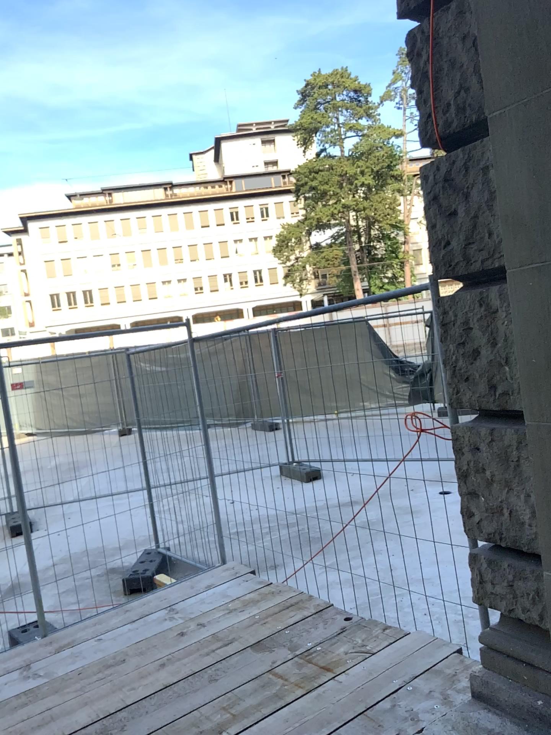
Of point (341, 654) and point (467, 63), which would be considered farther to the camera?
point (341, 654)

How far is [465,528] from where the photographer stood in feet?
7.76

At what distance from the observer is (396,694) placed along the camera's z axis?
2531 millimetres

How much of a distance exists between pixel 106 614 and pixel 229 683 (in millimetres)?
1277

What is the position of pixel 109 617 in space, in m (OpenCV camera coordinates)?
(-0.99, 1.55, 3.69)

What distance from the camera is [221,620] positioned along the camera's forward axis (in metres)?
3.44

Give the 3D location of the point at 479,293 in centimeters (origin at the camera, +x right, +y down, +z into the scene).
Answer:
(73, -24, 219)

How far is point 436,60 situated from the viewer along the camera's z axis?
2.25 meters

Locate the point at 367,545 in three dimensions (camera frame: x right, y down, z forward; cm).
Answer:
(74, 148, 487)

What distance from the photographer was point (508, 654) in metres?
2.31

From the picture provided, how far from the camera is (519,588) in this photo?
7.30ft

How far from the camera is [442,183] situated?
2246 mm

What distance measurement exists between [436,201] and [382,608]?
2.79 meters

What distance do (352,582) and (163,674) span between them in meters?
1.80

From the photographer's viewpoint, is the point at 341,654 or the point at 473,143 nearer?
the point at 473,143

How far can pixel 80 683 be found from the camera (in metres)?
2.98

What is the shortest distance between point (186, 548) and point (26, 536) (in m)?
1.56

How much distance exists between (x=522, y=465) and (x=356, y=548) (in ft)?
9.74

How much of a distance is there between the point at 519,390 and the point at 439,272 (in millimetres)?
585

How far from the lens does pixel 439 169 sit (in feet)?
7.39
